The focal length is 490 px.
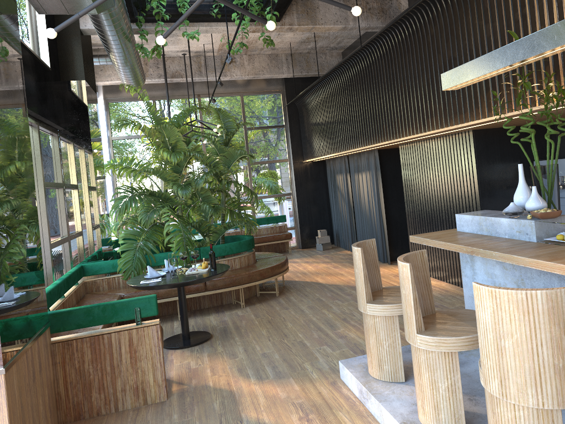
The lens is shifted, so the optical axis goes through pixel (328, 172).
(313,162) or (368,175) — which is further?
(313,162)

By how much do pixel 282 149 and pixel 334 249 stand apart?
105 inches

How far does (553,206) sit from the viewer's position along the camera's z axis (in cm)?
369

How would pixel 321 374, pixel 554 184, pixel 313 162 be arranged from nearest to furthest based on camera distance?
pixel 554 184, pixel 321 374, pixel 313 162

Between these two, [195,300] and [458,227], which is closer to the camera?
[458,227]

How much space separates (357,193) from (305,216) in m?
2.22

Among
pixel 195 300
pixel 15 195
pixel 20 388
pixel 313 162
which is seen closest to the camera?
pixel 20 388

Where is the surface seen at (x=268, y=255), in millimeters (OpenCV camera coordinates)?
(-986, 1341, 7961)

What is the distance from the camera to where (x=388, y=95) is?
6871 millimetres

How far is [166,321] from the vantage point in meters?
6.37

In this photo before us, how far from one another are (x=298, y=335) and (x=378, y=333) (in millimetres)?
1908

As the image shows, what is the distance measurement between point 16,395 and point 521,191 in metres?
3.63

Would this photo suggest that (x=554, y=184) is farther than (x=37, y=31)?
No

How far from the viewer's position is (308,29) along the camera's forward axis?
769 cm

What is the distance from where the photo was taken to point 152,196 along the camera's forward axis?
7.29 m

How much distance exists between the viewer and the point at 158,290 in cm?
619

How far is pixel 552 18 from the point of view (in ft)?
12.8

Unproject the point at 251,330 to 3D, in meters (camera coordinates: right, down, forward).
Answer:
(-0.87, 1.79, 5.55)

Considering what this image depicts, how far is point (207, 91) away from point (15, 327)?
8602 millimetres

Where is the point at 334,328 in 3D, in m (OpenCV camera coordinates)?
(0.06, 1.69, 5.32)

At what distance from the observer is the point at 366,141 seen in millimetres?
7832

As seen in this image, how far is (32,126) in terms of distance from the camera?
17.9 feet

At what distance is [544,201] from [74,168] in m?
5.76
